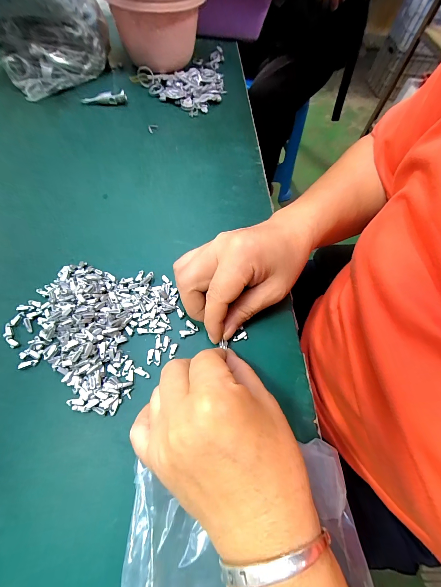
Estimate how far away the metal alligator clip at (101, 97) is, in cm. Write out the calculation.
Edge pixels: (81, 102), (127, 97)
True span ~ 6.7 cm
Apparent span = sqrt((127 - 81)**2 + (102 - 97)**2) = 46 px
Focal length ~ 250 px
Distance = focal length * true span / apparent span = 250 * 6.7 / 46 = 36.4 cm
